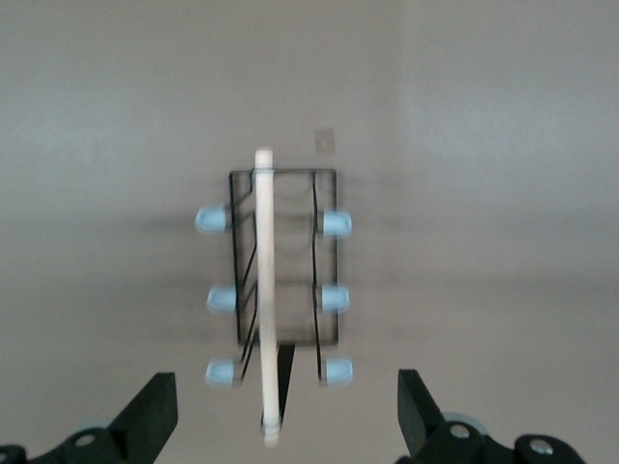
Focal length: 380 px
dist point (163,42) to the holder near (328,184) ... 258 mm
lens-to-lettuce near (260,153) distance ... not in view
